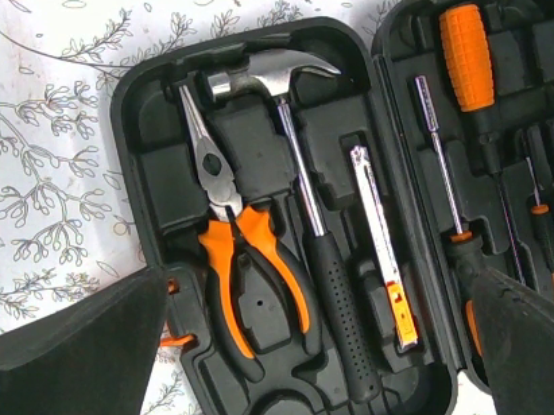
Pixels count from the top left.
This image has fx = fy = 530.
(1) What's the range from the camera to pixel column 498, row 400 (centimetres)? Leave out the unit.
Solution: 12.3
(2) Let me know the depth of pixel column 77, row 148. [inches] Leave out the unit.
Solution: 11.3
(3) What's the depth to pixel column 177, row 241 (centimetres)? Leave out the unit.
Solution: 27.8
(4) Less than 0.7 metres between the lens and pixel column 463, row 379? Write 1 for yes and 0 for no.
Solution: 1
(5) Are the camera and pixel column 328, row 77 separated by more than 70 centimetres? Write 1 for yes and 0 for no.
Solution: 0
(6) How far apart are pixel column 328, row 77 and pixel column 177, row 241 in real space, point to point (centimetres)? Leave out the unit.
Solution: 12.2
